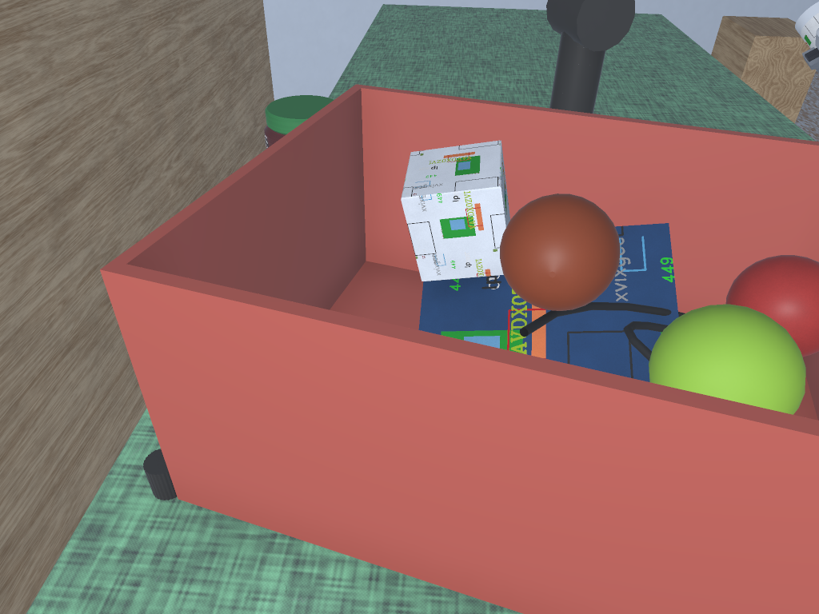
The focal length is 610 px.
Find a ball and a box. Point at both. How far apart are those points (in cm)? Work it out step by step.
Ball: at (560, 252), depth ~ 31.4 cm
Box: at (457, 210), depth ~ 40.8 cm
Offset in the image plane ~ 5.9 cm
Depth offset = 40.8 - 31.4 = 9.4 cm
Straight-line distance = sqrt(offset in the image plane**2 + depth offset**2) = sqrt(5.9**2 + 9.4**2) = 11.1 cm
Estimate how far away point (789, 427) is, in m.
0.206
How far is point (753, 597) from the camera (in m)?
0.259
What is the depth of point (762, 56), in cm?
241.9
